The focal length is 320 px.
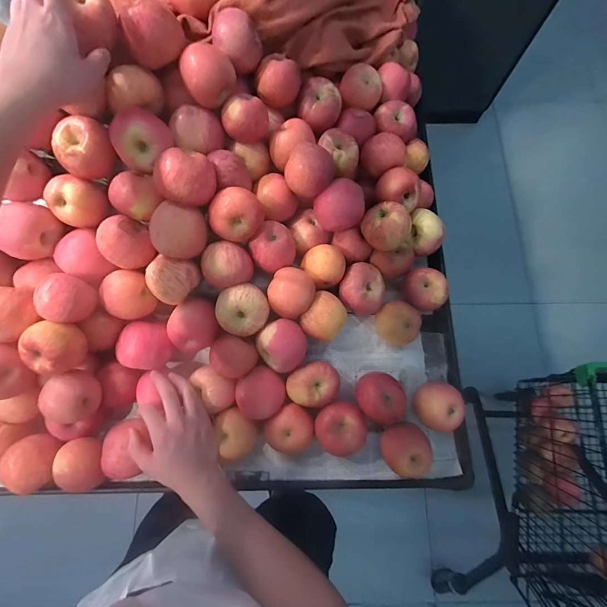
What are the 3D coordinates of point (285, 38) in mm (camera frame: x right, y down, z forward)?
(-29, -429, 521)

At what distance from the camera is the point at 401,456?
1.467 feet

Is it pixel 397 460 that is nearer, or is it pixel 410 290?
pixel 397 460

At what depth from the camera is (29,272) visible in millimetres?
462

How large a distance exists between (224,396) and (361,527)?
1.334 meters

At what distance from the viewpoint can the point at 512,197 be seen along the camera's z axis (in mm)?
1645

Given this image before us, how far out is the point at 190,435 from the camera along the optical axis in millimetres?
445

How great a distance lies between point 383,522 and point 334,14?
165.9cm

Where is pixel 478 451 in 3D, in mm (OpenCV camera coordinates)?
(569, 482, 1046)

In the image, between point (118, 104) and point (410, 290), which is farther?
point (410, 290)

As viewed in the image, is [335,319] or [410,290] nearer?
[335,319]

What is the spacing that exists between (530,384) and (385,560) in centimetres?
95.5

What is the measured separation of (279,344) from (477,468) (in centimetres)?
94.9

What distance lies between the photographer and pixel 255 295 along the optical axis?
1.556 feet

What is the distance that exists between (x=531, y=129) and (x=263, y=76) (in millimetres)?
1887

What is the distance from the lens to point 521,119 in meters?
1.762

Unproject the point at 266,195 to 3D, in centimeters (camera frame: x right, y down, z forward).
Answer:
(-5.6, -16.5, 49.5)

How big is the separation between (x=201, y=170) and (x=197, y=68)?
13.9cm

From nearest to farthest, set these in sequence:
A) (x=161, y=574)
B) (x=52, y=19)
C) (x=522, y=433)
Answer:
(x=52, y=19) < (x=161, y=574) < (x=522, y=433)

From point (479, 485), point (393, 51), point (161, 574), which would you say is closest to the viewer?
point (161, 574)

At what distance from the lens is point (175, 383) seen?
18.63 inches

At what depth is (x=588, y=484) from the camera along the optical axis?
0.884 m

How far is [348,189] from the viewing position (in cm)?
48.0
